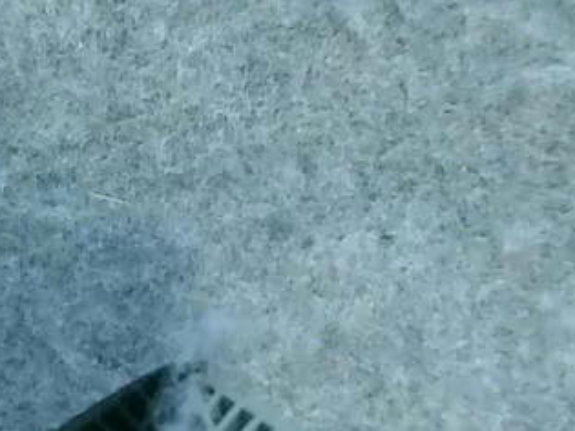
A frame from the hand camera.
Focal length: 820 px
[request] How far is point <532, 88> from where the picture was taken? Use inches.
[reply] 5.4 in
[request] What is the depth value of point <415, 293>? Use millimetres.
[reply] 131 mm
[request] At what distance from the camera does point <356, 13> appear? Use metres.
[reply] 0.137 m
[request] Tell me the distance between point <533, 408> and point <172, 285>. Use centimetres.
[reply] 5.9 cm
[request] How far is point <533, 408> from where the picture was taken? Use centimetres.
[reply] 13.0 cm
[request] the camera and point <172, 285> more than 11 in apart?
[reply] No
